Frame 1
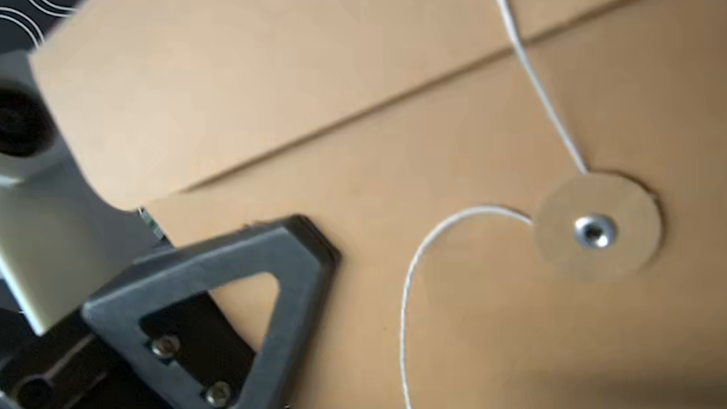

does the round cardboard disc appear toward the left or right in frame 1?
right
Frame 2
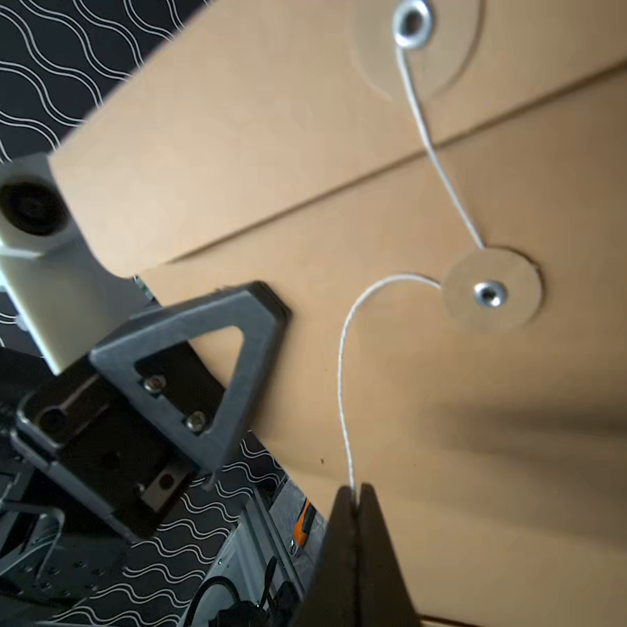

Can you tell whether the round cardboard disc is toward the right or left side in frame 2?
right
